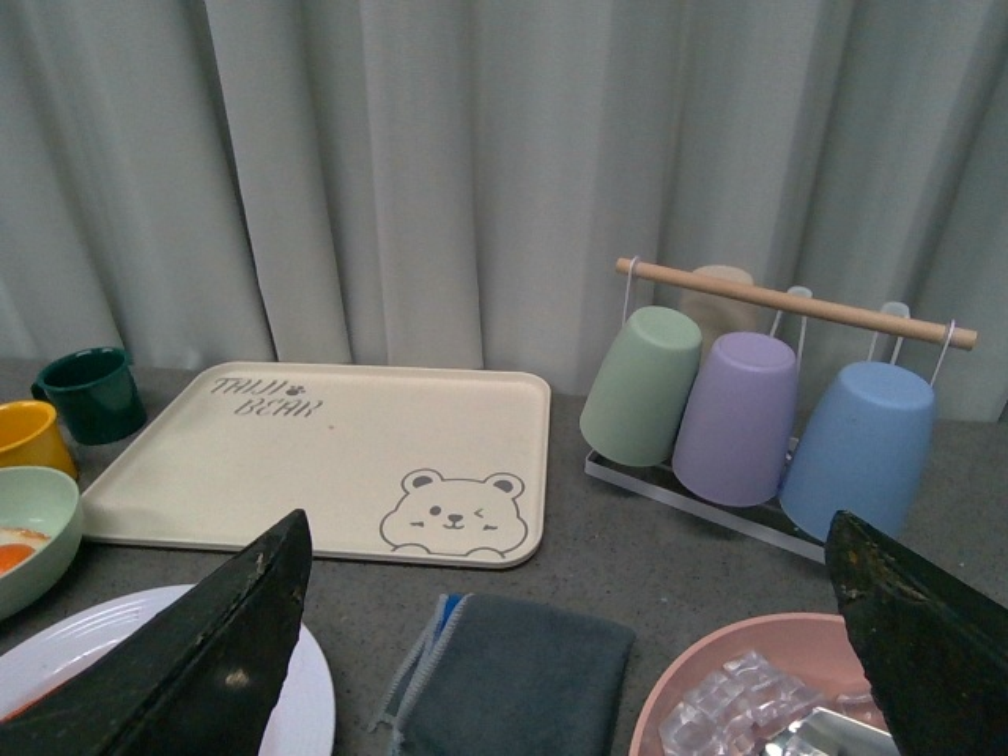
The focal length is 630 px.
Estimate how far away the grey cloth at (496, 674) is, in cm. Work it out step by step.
Real size ≈ 13.6 cm
Opposite edges: (397, 674), (622, 674)
Size in pixels = 622 − 397 = 225 px
Depth = focal length × real size ÷ size in pixels = 630 × 13.6 ÷ 225 = 38.1 cm
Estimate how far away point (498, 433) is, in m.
0.61
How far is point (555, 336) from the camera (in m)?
0.65
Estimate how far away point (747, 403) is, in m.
0.41
